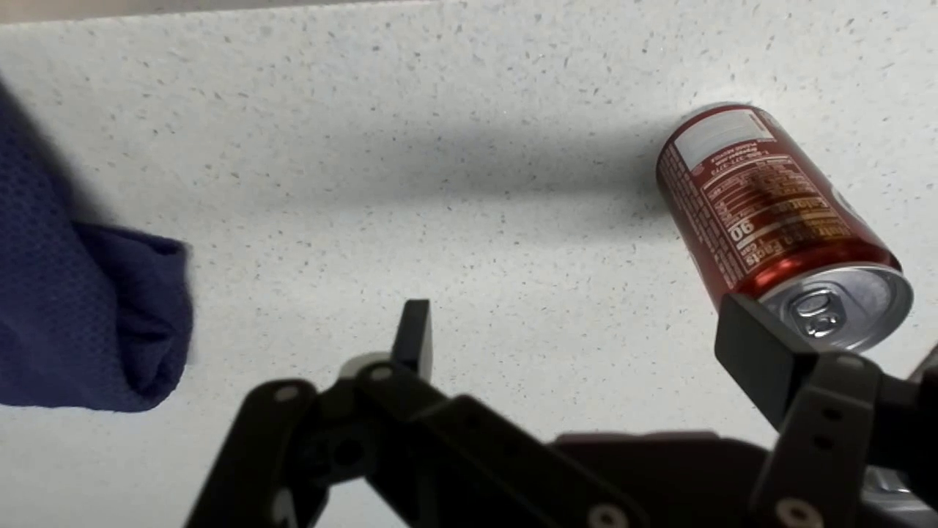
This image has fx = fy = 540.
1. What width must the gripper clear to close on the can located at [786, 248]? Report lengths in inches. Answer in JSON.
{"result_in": 2.2}
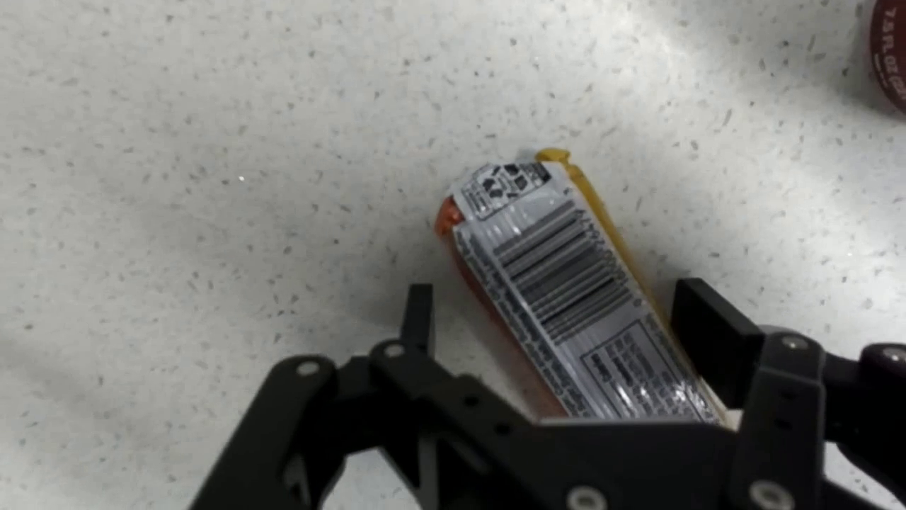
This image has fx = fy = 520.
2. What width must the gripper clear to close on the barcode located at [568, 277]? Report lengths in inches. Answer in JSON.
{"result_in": 1.1}
